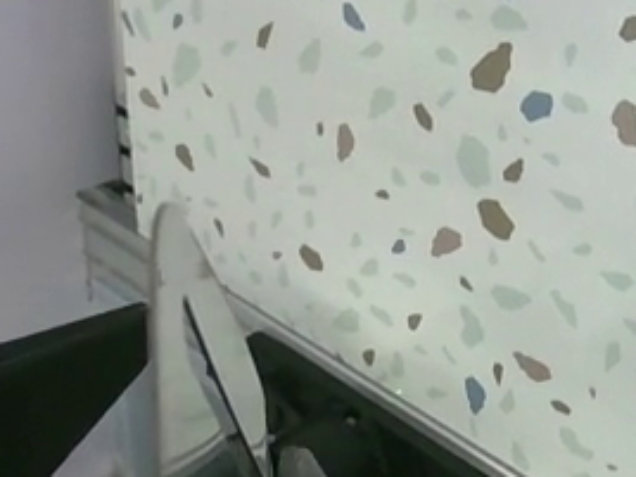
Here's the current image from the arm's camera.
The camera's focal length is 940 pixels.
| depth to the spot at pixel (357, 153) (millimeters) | 480 |
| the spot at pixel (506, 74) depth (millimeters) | 401 |
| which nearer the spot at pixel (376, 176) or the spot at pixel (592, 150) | spot at pixel (592, 150) |
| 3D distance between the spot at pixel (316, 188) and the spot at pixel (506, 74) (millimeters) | 142 |
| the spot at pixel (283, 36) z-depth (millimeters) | 493 |
